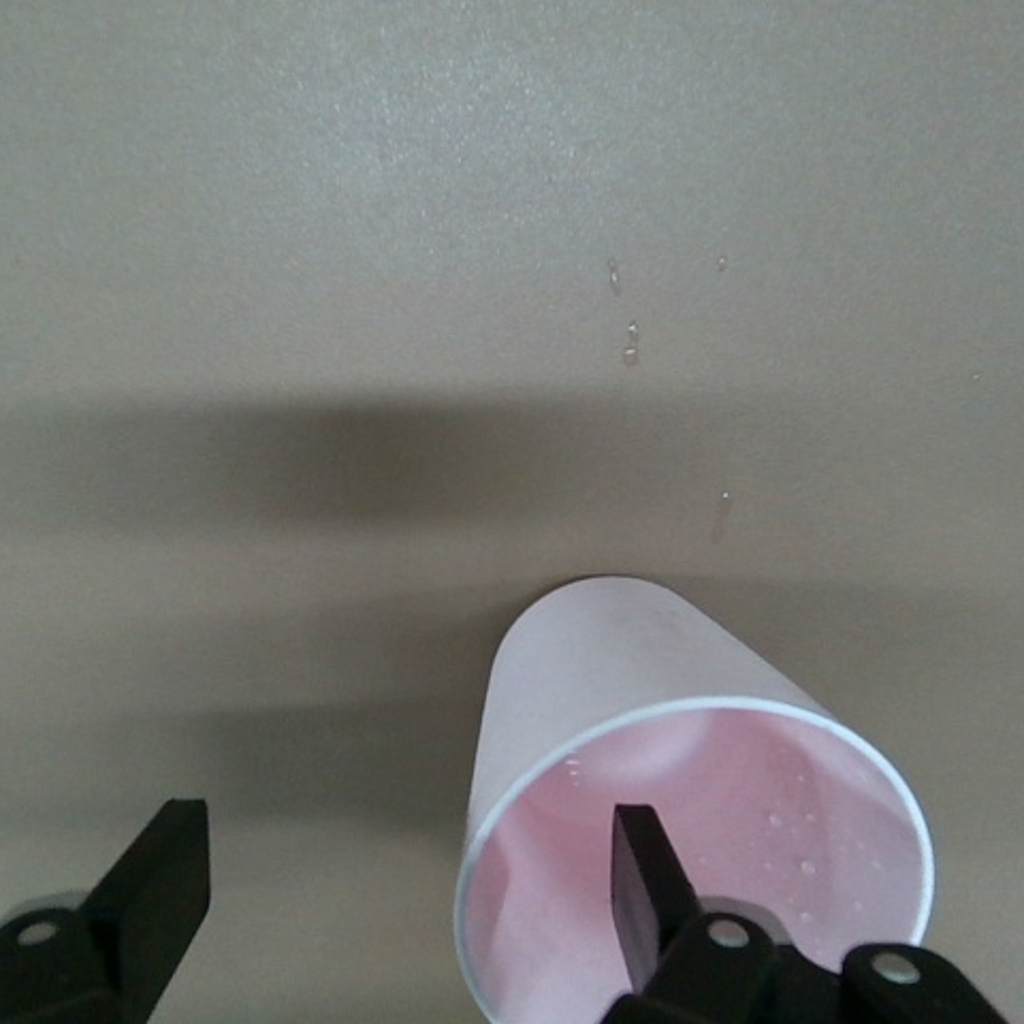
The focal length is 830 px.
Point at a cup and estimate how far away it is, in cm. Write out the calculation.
Pixel: (624, 698)
Edge pixels: (468, 826), (865, 741)
Size in pixels = sqrt((865 - 468)^2 + (826 - 741)^2) = 406 px
Real size ≈ 6.1 cm
Distance from the camera = focal length * real size / size in pixels = 830 * 6.1 / 406 = 12.5 cm
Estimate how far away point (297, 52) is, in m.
0.17
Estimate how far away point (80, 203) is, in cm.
17.2
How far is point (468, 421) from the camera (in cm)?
18.8
